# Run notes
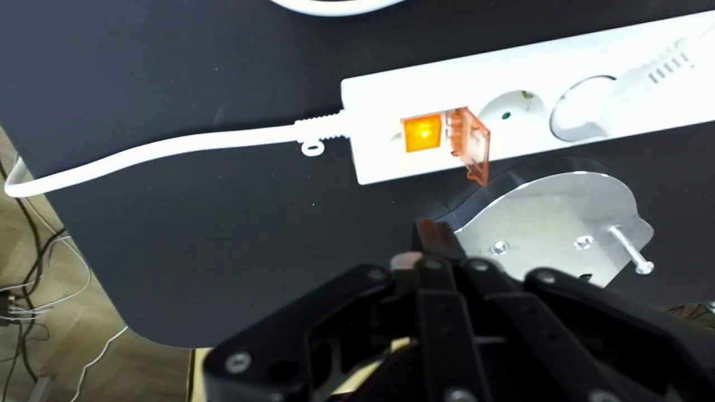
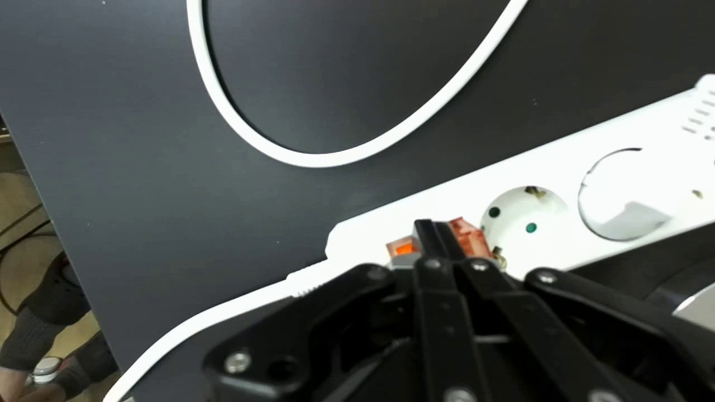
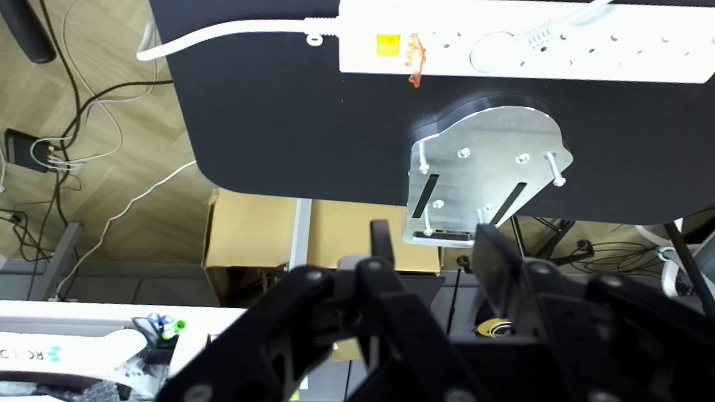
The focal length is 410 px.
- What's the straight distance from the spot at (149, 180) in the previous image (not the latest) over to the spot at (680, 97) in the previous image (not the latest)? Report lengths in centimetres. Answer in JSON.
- {"estimate_cm": 26.8}
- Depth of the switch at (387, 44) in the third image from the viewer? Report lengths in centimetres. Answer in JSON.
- {"estimate_cm": 36.2}
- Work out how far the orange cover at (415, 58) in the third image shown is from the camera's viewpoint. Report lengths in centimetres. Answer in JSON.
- {"estimate_cm": 36.3}
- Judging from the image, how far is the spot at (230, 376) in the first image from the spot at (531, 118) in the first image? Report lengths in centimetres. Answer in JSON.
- {"estimate_cm": 20.3}
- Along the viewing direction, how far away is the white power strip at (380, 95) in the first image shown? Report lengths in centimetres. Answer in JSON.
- {"estimate_cm": 22.1}
